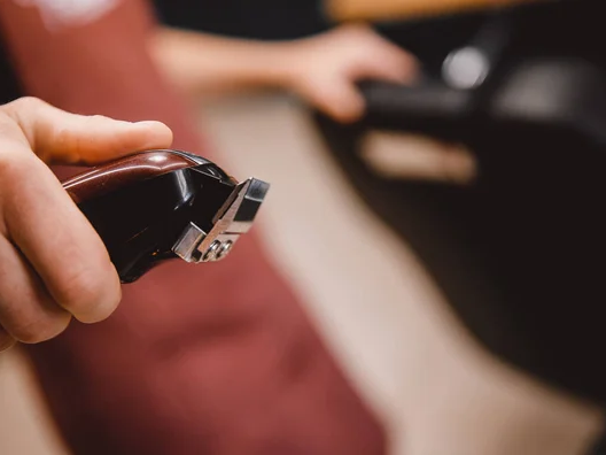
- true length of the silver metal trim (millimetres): 44
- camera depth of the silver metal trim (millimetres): 290
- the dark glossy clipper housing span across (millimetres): 42
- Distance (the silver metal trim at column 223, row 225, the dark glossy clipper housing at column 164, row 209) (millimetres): 23
